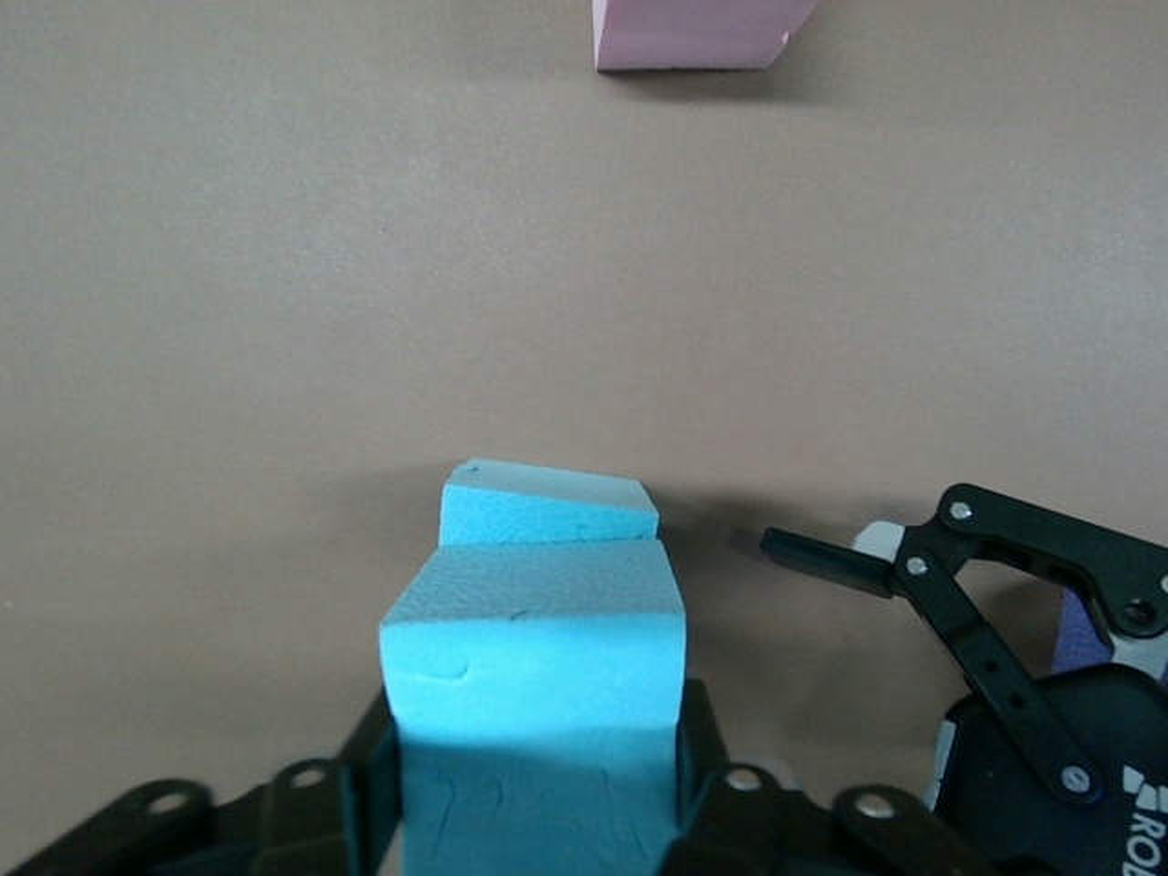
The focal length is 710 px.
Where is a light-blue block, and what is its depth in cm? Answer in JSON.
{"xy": [497, 502], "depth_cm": 19.0}
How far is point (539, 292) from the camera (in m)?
0.242
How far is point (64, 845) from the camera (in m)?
0.096
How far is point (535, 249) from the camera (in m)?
0.240
